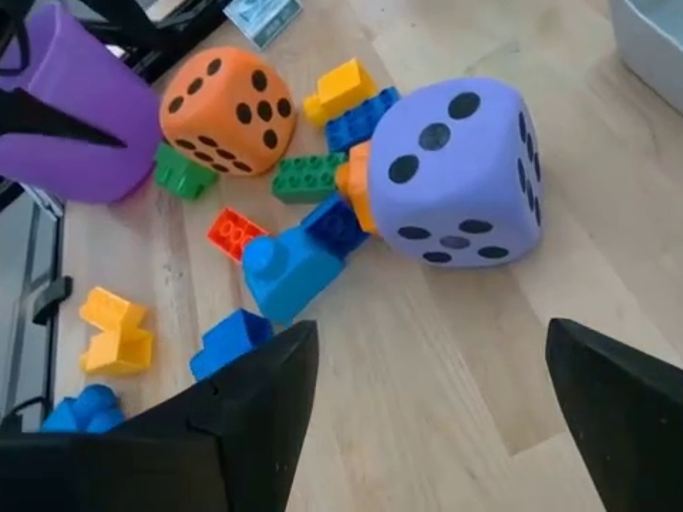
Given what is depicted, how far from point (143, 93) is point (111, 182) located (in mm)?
99

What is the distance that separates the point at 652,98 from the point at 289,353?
27.8cm

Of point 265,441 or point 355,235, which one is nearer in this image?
point 265,441

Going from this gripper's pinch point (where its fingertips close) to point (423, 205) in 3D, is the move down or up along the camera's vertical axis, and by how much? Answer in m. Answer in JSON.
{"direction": "up", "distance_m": 0.043}

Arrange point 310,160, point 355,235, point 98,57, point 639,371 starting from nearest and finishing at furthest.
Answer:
point 639,371
point 355,235
point 310,160
point 98,57

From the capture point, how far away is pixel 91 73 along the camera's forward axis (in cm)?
44.0

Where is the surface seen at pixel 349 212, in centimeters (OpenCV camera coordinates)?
(0.6, -2.8, 30.3)

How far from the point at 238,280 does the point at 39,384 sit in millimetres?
258

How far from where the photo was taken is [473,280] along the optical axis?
0.272 m

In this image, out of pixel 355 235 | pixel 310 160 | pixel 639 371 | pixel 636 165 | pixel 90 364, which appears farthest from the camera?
pixel 90 364

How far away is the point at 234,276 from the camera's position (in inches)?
15.29

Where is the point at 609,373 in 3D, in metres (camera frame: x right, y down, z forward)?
(0.046, 0.020, 0.075)

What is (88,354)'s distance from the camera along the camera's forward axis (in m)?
0.401

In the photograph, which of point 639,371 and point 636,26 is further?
point 636,26

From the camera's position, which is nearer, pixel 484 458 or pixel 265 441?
pixel 265 441

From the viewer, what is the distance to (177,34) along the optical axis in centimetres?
57.4

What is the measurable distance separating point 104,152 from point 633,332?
1.552ft

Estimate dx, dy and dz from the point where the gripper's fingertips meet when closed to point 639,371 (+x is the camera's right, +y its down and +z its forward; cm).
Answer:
(2.7, 0.0, -3.8)

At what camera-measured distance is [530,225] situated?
0.229 metres

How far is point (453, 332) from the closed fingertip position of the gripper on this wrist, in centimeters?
16.8

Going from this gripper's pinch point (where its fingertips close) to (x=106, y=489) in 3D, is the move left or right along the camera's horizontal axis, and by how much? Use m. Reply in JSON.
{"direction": "left", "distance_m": 0.041}

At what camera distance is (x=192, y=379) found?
14.52 inches

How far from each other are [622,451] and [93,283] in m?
0.523

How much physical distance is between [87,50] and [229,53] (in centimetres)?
16.1

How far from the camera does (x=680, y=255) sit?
0.707 feet

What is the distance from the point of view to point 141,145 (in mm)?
498

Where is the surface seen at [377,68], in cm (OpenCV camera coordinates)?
(3.2, -16.0, 39.2)
